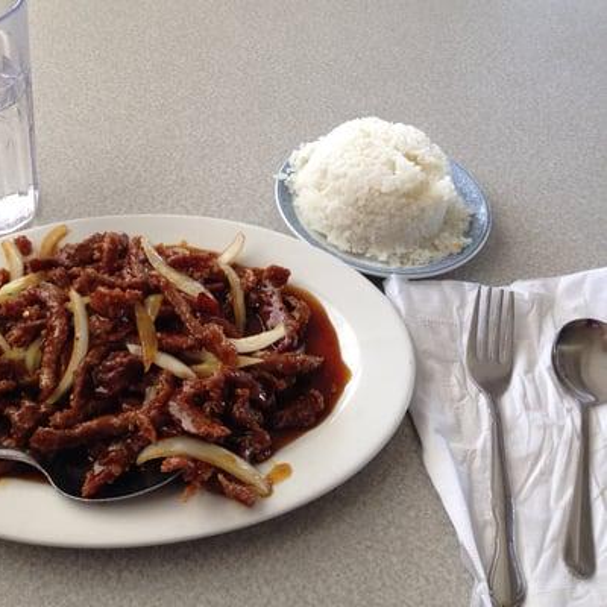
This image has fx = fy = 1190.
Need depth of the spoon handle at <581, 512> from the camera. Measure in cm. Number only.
60

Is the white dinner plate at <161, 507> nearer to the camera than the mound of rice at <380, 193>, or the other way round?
white dinner plate

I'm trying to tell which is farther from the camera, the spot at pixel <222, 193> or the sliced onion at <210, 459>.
spot at pixel <222, 193>

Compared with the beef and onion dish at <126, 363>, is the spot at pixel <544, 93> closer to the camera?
no

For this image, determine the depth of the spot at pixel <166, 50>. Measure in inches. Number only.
38

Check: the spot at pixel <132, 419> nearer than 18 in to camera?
no

